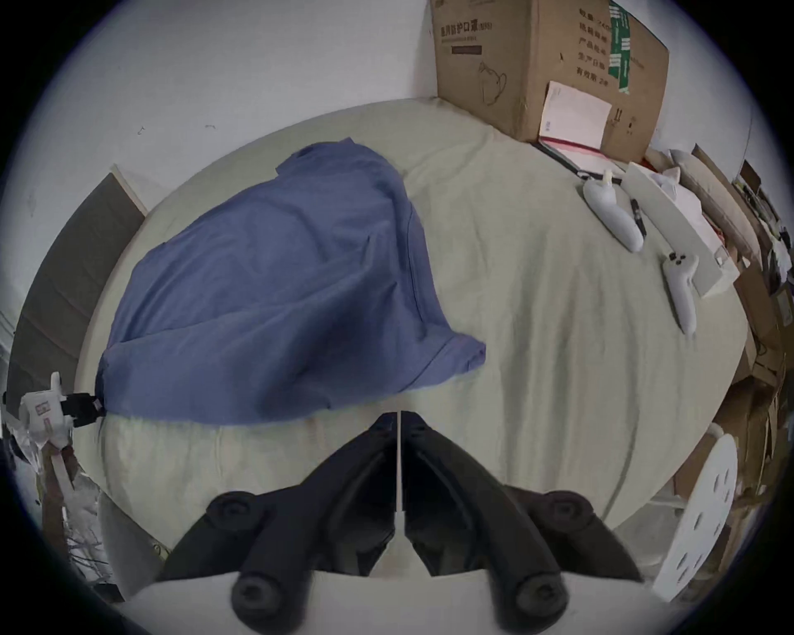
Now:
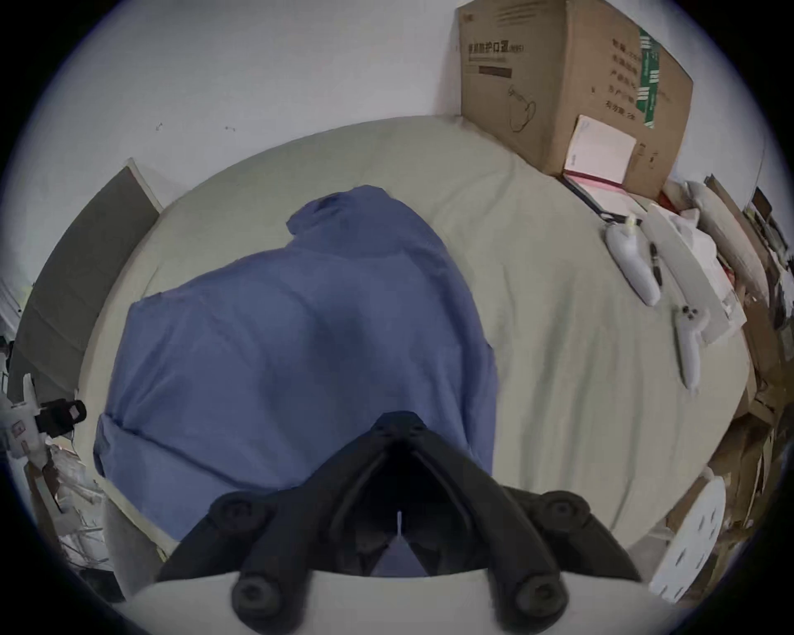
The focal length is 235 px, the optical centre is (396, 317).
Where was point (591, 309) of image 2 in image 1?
[569, 254]
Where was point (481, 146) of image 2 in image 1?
[455, 120]
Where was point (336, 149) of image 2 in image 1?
[313, 134]
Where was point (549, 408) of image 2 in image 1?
[531, 348]
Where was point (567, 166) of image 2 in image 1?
[542, 133]
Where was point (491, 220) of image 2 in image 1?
[460, 179]
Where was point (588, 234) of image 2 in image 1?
[564, 189]
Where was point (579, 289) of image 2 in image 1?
[555, 235]
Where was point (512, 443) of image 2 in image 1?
[492, 386]
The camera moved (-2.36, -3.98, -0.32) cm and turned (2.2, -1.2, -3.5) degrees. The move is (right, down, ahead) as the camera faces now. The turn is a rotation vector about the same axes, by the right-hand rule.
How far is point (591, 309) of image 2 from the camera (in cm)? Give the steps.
Match in image 1: (569, 254)
Lens distortion: too large to triangulate
Depth ≈ 20.3 cm
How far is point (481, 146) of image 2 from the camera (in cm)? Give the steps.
Match in image 1: (455, 120)
Lens distortion: too large to triangulate
Depth ≈ 45.0 cm
